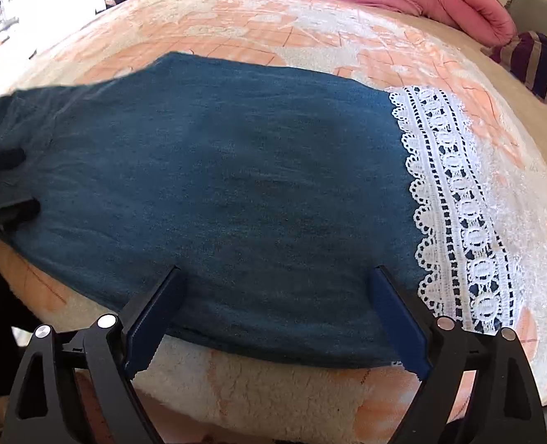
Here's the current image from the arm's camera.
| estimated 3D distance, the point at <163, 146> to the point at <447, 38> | 0.82 m |
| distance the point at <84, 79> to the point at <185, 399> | 0.38 m |
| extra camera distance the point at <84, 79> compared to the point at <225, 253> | 0.12 m |
